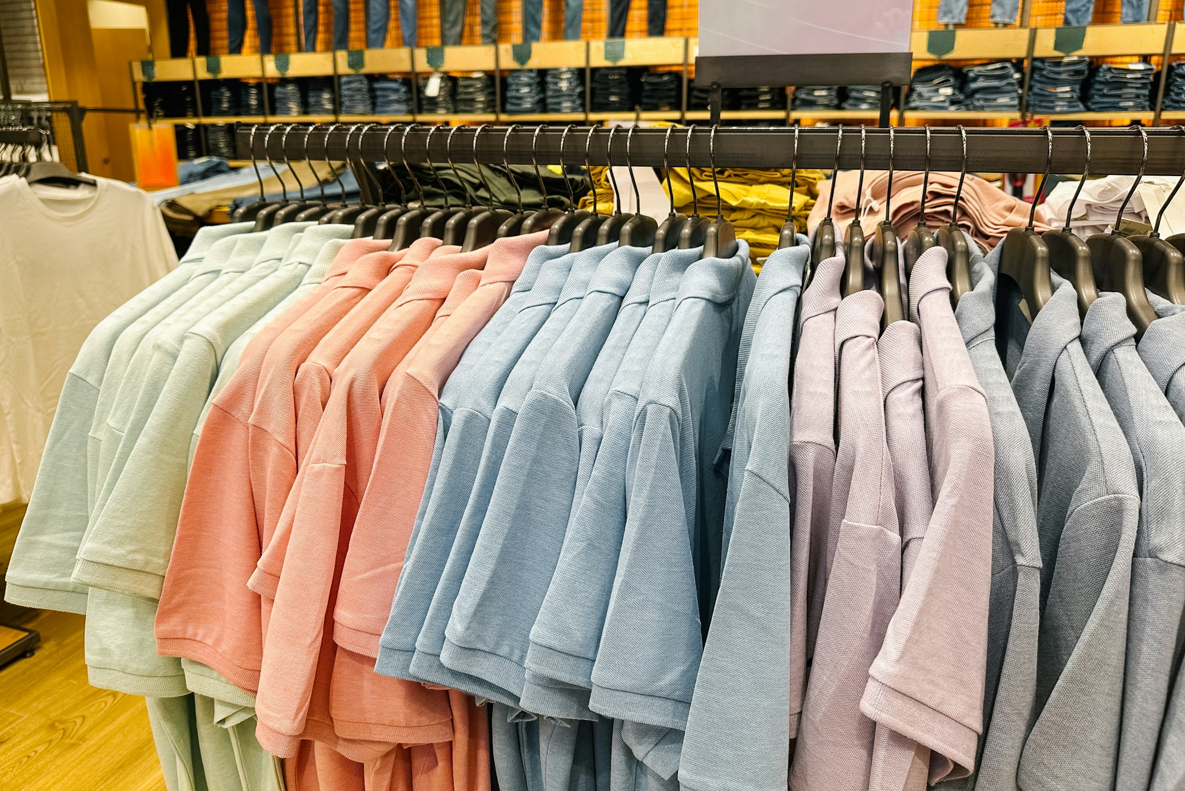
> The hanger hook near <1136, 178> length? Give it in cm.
10.8
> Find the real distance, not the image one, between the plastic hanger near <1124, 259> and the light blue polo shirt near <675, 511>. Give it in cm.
51.5
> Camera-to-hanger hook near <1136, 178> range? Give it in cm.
106.9
